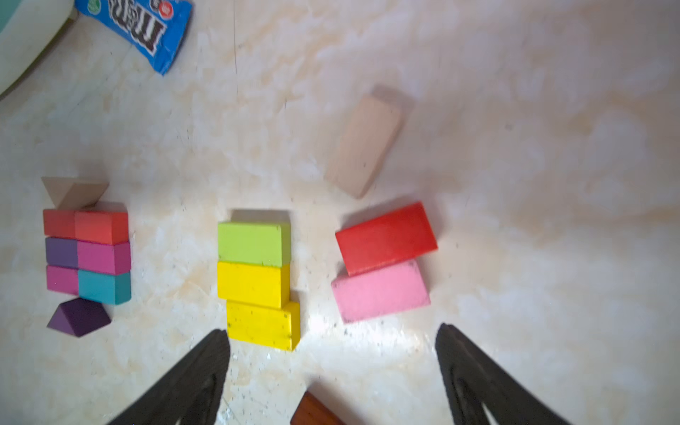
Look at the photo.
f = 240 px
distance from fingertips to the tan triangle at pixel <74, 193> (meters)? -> 0.305 m
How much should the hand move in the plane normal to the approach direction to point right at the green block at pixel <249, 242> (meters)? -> left: 0.067 m; down: 0.022 m
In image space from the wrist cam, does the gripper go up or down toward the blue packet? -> up
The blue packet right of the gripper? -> no
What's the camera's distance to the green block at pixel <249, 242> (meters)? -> 0.190 m
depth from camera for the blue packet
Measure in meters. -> 0.209 m
